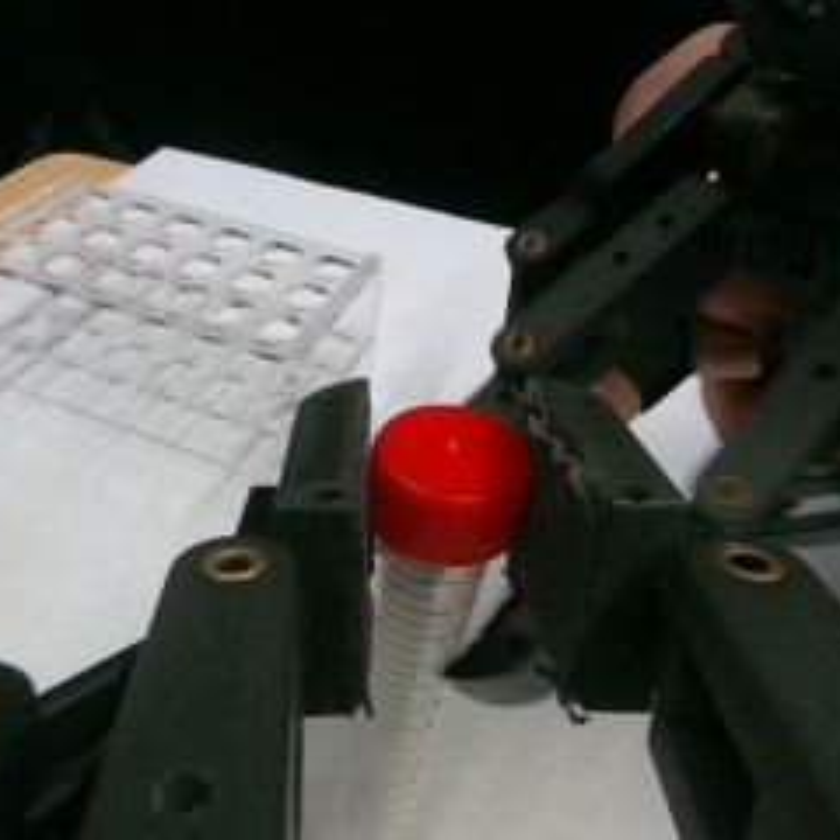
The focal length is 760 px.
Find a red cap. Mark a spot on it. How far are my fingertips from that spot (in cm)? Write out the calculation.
Where the fingertips would meet: at (439, 471), depth ≈ 11.4 cm
Red cap: at (449, 460), depth ≈ 10.1 cm
Forward = object depth − fingertip depth = 10.1 − 11.4 = -1.3 cm
Right of the fingertips ≈ 0.0 cm
Down from the fingertips ≈ -0.2 cm
Straight-line distance = √(forward² + right² + down²) = √((-1.3)² + 0.0² + (-0.2)²) = 1.3 cm
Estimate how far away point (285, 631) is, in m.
0.062
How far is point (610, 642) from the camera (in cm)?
7.6
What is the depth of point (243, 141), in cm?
122.2
